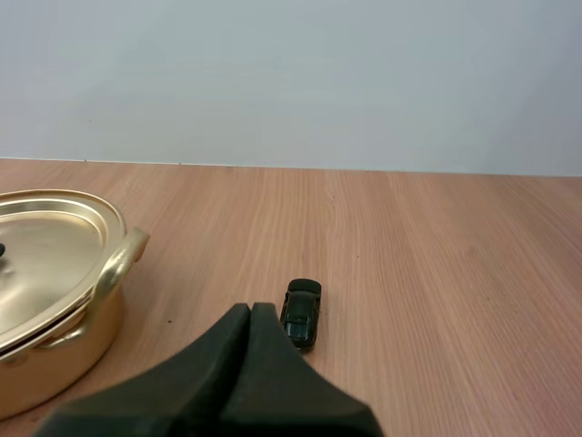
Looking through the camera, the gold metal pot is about 23.4 centimeters away.
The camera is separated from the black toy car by 25.4 centimeters.
